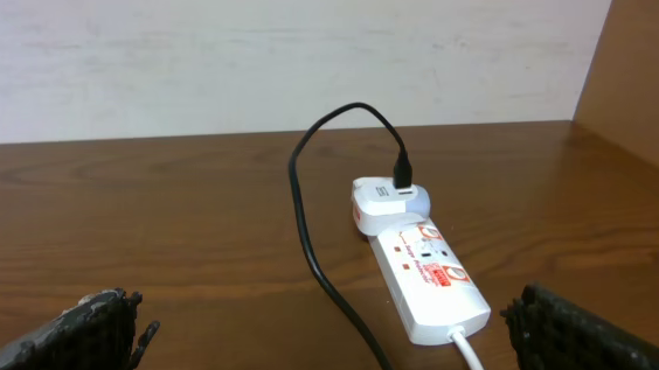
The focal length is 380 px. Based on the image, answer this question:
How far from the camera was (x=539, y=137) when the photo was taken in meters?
0.611

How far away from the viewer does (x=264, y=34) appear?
53.0 cm

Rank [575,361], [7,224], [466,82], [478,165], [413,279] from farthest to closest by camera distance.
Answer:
1. [466,82]
2. [478,165]
3. [7,224]
4. [413,279]
5. [575,361]

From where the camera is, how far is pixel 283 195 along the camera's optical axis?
446 millimetres

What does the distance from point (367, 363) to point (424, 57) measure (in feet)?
1.555

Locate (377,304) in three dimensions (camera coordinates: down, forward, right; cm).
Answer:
(9.6, 30.6, 3.9)

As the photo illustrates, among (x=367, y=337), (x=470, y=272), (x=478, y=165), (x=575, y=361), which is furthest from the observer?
(x=478, y=165)

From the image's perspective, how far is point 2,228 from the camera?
1.243 ft

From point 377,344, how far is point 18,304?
0.289 meters

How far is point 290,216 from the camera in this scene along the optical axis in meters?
0.408

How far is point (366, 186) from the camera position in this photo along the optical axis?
0.382m

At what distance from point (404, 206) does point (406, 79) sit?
30.7 cm

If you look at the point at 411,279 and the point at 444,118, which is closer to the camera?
the point at 411,279

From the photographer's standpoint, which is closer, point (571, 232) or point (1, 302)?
point (1, 302)

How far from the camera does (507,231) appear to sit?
397 millimetres

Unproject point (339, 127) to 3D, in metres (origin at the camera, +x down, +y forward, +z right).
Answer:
(-0.094, 0.625, 0.016)

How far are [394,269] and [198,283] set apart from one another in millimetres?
167

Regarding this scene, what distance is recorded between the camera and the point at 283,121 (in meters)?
0.600

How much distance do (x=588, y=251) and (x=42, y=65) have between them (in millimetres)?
693

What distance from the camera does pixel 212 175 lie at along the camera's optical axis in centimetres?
48.1

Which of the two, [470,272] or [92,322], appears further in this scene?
[470,272]

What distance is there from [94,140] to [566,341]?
0.642 metres

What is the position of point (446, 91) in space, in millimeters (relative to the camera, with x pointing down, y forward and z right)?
(-152, 625, 191)
